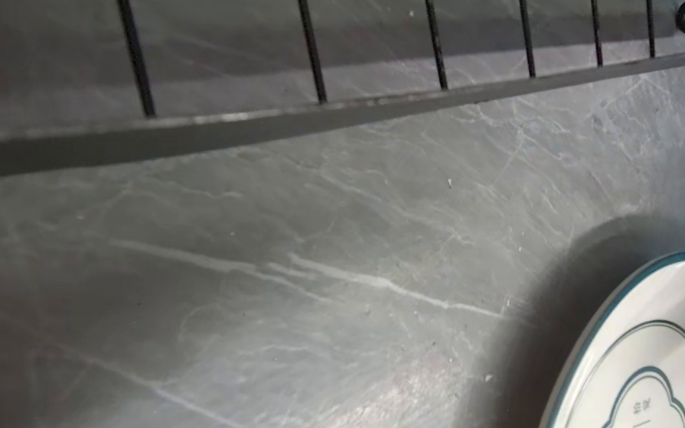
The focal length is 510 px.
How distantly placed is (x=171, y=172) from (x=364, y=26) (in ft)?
0.218

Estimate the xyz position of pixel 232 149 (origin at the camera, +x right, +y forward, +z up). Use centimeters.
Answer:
(-2.6, 14.6, 1.5)

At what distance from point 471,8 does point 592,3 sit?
66 millimetres

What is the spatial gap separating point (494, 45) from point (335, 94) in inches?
2.53

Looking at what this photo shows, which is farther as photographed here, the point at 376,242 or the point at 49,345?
the point at 376,242

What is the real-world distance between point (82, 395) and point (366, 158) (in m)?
0.089

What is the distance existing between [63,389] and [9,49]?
0.069 meters

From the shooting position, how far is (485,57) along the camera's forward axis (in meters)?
0.177

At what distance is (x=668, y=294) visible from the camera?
205mm

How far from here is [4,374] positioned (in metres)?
0.129

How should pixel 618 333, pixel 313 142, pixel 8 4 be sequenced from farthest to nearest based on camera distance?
pixel 618 333, pixel 313 142, pixel 8 4

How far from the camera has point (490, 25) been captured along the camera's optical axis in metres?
0.178

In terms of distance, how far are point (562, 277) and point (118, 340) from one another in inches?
6.00

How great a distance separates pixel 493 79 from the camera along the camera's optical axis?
179mm

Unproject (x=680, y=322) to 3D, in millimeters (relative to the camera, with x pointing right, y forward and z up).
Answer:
(164, 218, -50)

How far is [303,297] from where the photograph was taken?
154 mm

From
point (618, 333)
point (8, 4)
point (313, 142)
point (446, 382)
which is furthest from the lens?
point (618, 333)

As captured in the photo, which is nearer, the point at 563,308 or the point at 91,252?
the point at 91,252

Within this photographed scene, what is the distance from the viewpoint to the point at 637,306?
197 millimetres

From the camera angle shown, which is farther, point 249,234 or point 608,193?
point 608,193

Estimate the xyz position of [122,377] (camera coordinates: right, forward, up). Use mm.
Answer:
(-49, 137, -37)

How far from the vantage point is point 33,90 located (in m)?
0.130

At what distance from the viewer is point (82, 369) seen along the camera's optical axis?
13.4cm
